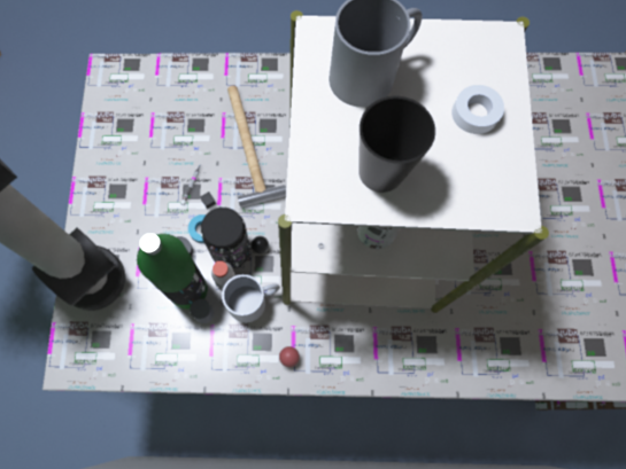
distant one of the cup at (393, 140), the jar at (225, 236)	the jar
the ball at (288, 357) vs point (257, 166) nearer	the ball at (288, 357)
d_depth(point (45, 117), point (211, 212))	101 cm
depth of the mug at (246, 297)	107 cm
